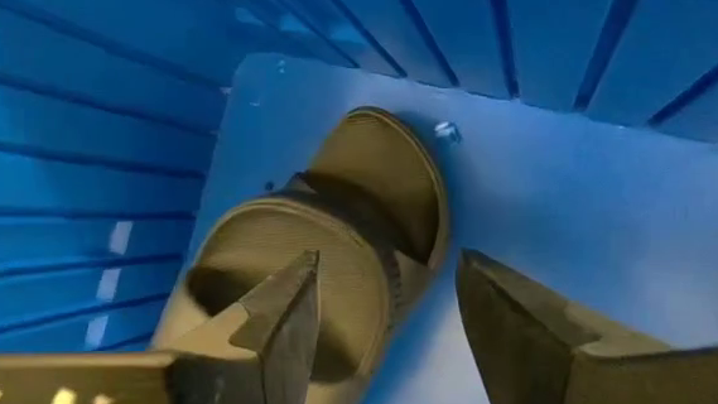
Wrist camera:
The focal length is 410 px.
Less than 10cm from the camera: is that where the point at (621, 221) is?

no

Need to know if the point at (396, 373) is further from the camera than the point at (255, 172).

no

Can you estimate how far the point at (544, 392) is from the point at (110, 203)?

approx. 25.6cm

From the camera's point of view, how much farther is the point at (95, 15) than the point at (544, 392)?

approx. 13.5cm

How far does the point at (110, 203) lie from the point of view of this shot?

approx. 24.6cm

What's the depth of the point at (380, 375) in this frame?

approx. 25.0cm

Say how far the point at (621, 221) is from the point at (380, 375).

approx. 15.8cm

